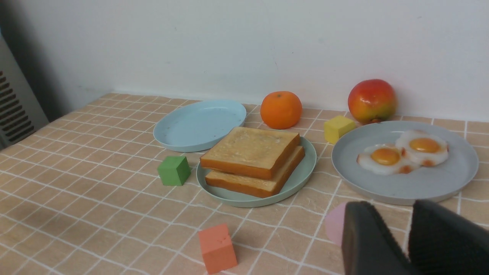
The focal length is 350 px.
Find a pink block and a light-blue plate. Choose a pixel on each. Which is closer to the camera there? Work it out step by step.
Pink block: at (335, 217), depth ≈ 38.4 cm
Light-blue plate: at (192, 128), depth ≈ 70.9 cm
Depths: 38.4 < 70.9
Answer: pink block
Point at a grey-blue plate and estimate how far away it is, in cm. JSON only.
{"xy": [432, 183], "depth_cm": 45.2}
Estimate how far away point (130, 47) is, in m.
0.88
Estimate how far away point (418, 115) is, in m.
0.61
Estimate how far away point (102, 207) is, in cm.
54.0
